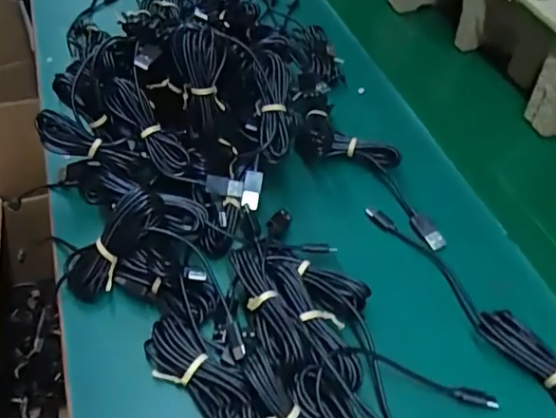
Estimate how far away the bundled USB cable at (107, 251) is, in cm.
40.7
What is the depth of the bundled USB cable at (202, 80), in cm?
45.2
